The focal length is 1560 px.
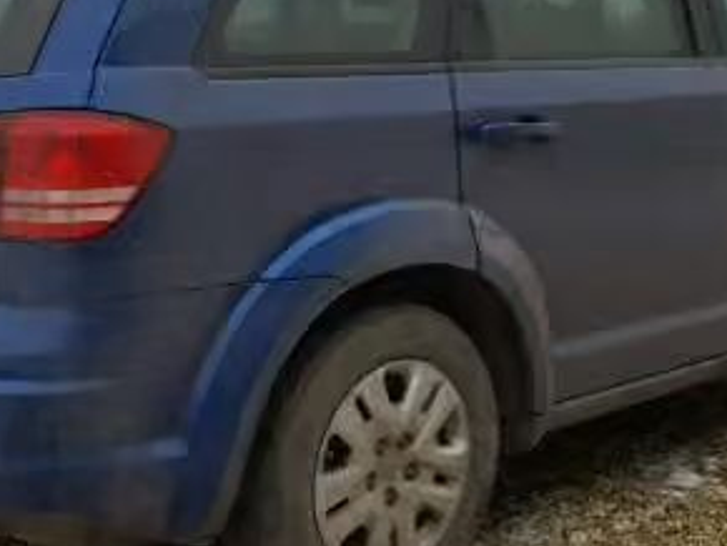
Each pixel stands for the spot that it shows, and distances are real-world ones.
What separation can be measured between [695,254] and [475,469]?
0.92m

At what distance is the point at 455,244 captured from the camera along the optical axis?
3.35 m

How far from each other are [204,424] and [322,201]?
1.68 ft

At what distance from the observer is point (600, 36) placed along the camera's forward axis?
380 cm

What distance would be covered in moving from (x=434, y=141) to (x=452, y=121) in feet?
0.24

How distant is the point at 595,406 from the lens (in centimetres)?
388

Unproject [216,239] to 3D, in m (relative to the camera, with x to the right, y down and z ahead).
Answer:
(-0.28, -0.06, 2.96)

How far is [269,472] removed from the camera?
3132mm

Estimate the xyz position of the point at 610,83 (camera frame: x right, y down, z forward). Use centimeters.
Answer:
(60, -46, 376)

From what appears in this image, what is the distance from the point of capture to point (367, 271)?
3173 mm

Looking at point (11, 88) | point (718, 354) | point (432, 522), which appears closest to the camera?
point (11, 88)

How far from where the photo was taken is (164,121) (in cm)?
289

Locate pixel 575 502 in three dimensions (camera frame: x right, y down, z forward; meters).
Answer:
(0.56, 0.61, 4.15)

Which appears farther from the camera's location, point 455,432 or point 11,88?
point 455,432

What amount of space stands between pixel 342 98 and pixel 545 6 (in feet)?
2.44

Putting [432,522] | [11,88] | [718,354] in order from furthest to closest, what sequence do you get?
[718,354]
[432,522]
[11,88]

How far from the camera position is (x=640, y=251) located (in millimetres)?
3857

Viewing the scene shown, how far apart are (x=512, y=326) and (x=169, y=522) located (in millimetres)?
995

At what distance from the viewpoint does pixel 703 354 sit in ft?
13.5

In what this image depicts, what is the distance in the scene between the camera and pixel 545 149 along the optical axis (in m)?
3.58

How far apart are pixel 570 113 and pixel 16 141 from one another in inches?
54.9

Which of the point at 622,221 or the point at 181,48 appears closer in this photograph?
the point at 181,48
